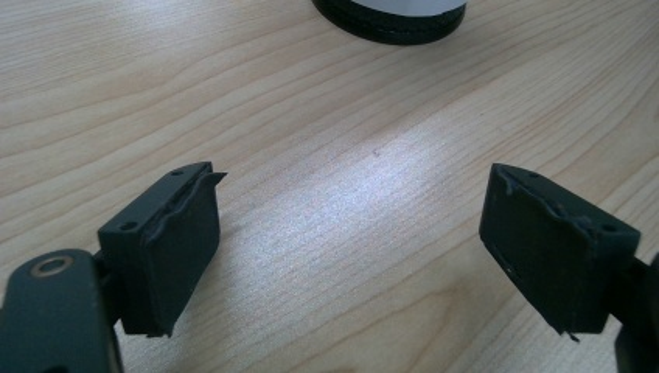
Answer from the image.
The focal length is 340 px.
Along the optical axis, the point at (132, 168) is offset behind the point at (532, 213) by 1.5 in.
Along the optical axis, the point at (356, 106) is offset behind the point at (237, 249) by 1.3 in.
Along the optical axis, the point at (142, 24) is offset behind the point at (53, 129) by 1.2 in.
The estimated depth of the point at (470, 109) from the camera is 5.7 in.
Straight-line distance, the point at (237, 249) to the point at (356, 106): 2.9 in.
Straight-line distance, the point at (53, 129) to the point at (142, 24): 2.4 in.
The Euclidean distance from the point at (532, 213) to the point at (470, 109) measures 3.2 in.
